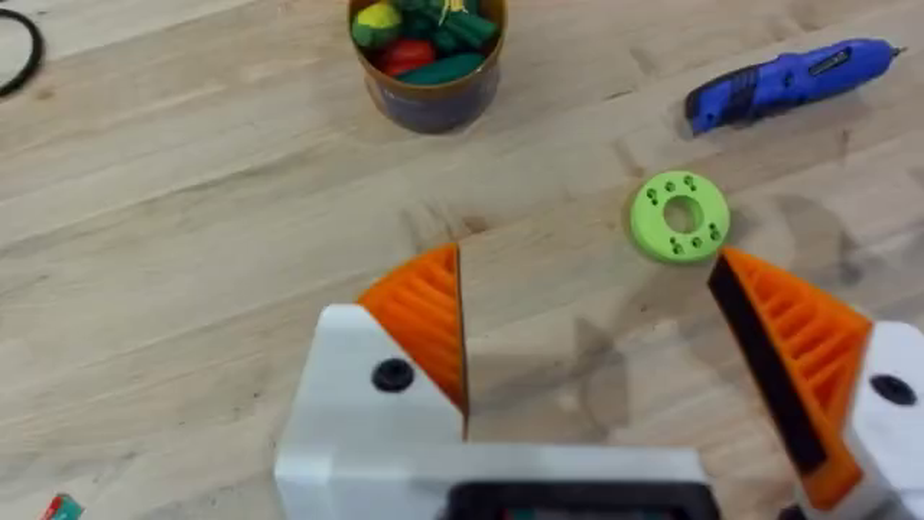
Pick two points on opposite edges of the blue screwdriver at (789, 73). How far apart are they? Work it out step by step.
Actual size ~ 5.4 cm
Edges: (784, 53), (799, 106)
Size in the image = sqrt((799 - 784)**2 + (106 - 53)**2) = 55 px
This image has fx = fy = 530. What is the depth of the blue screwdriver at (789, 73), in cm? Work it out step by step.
Depth = focal length * actual size / size in the image = 530 * 5.4 / 55 = 52.0 cm
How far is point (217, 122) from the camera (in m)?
0.537
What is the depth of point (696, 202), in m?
0.499
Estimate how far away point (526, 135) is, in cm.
53.9
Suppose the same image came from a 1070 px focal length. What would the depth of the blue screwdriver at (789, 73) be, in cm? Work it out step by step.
Depth = focal length * actual size / size in the image = 1070 * 5.4 / 55 = 105.1 cm
